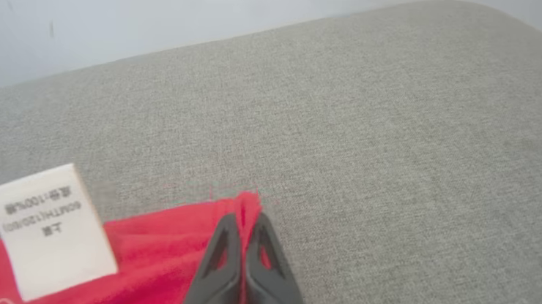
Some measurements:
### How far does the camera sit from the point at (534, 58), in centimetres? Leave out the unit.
26.4

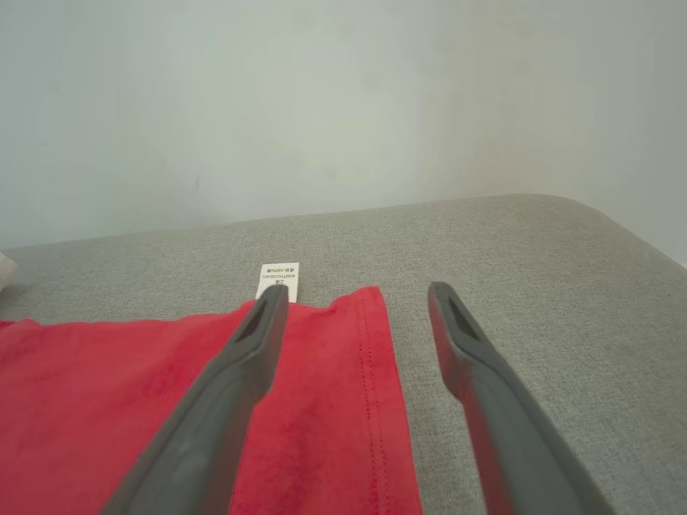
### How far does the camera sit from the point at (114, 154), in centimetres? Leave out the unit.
48.1

